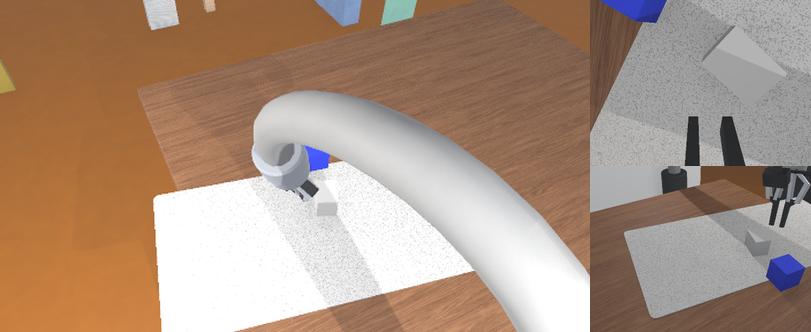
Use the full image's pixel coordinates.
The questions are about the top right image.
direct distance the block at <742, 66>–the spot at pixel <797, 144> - 107 mm
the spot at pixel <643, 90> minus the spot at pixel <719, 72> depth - 48 mm
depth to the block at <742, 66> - 118 mm
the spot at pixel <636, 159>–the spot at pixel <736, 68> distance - 152 mm
